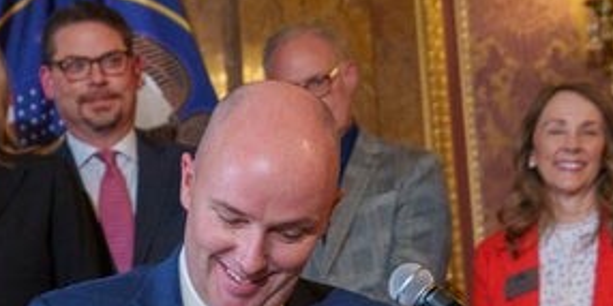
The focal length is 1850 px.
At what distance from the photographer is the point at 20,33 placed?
5239mm

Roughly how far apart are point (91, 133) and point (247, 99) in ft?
6.41

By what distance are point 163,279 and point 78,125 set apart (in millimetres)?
1771

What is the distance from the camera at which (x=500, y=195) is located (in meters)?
6.40

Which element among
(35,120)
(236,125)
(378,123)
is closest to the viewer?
(236,125)

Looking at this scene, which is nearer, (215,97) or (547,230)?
(547,230)

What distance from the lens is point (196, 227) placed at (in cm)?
240

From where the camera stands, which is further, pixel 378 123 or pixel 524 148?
pixel 378 123

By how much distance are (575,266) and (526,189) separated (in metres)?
0.24

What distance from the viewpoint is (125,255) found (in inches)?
165

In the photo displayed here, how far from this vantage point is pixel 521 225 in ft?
13.9

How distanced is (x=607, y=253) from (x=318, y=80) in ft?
2.80

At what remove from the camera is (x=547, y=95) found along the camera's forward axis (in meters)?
4.31

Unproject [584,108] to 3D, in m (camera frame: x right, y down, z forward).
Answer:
(0.64, -0.10, 4.24)

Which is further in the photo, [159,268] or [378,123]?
[378,123]

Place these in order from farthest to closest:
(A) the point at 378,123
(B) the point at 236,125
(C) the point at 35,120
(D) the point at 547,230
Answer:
(A) the point at 378,123, (C) the point at 35,120, (D) the point at 547,230, (B) the point at 236,125

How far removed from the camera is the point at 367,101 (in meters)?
6.13

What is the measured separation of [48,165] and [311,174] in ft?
5.86

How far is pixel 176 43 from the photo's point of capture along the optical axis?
5.25 meters

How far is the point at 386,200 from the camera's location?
4.39 m

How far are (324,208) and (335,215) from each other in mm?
2014

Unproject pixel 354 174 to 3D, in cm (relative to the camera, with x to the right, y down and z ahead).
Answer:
(12, 5, 449)

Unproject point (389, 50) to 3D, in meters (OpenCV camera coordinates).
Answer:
(0.28, -0.35, 6.22)
